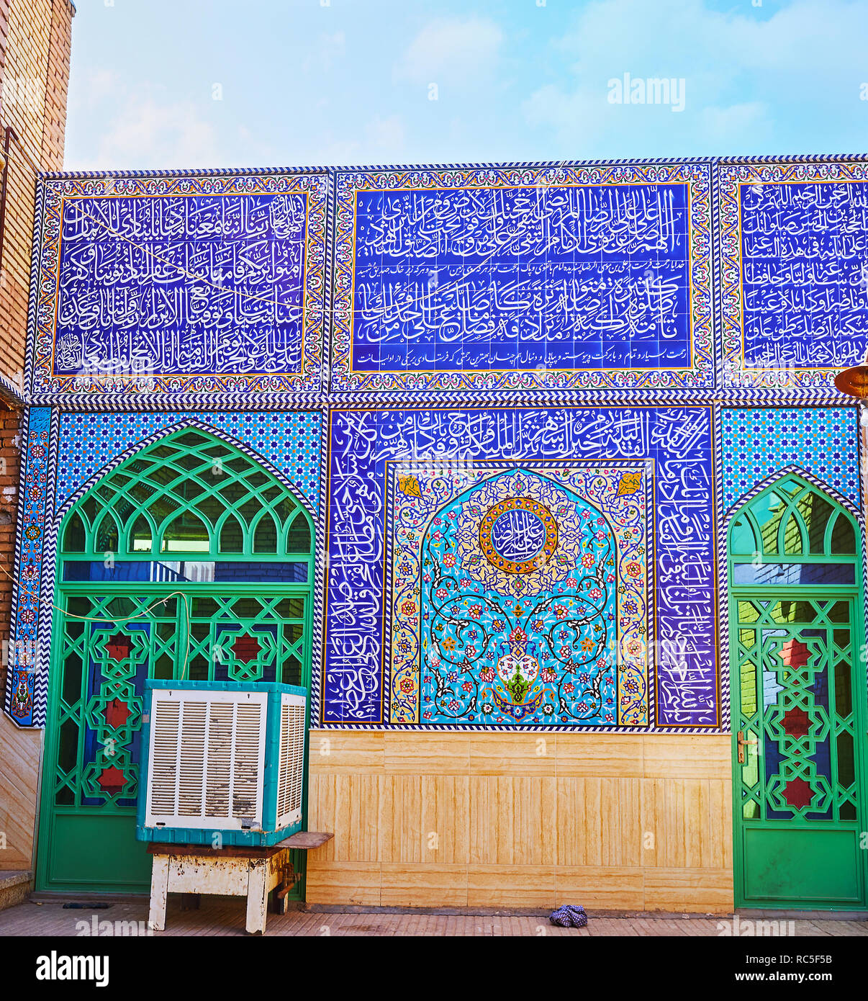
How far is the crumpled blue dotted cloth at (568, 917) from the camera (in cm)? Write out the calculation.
Endpoints: (548, 916), (587, 918)
True span ≈ 23.8 cm
Apparent span = √((587 - 548)² + (918 - 916)²) = 39 px
Focal length ≈ 990 px
Distance from the camera = focal length · true span / apparent span = 990 · 23.8 / 39 = 604.2 cm
